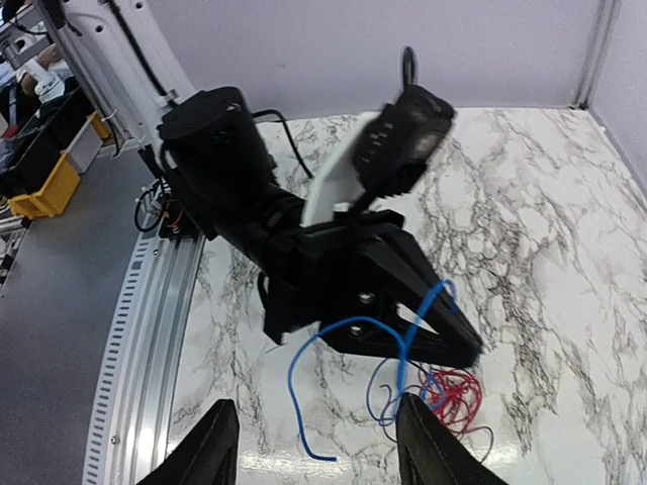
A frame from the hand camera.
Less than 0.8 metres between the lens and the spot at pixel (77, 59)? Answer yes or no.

yes

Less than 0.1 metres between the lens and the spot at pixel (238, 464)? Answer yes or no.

no

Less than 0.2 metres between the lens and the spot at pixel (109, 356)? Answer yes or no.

no

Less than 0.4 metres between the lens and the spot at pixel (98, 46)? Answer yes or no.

yes

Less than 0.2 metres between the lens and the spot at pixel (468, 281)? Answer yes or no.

no

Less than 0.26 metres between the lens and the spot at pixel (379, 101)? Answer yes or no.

no

